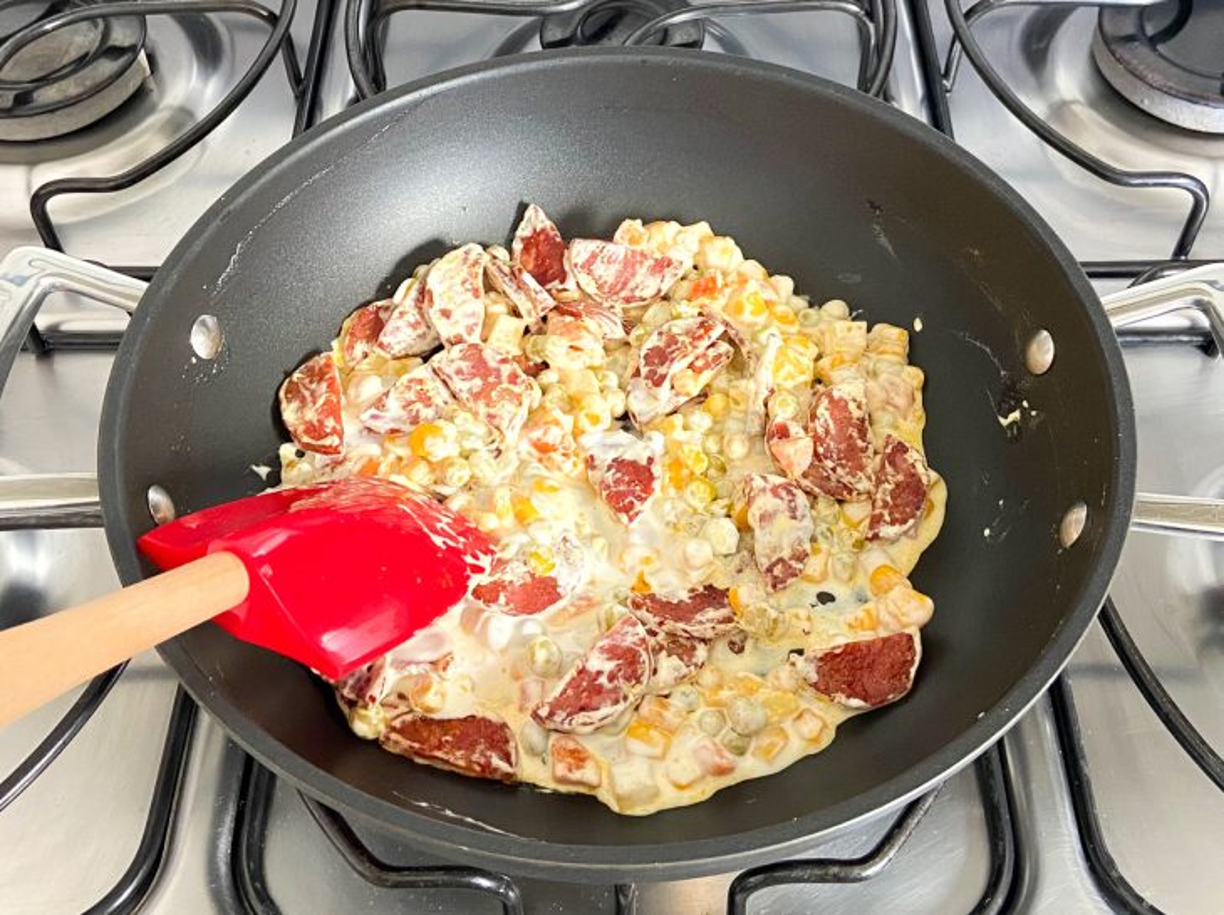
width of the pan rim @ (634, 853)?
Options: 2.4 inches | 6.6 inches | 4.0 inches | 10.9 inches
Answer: 10.9 inches
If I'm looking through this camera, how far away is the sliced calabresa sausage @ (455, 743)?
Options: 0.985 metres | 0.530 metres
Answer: 0.530 metres
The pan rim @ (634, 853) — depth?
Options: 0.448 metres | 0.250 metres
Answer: 0.448 metres
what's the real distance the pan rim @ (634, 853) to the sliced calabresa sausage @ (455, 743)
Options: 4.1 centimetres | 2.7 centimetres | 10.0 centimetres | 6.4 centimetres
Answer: 10.0 centimetres
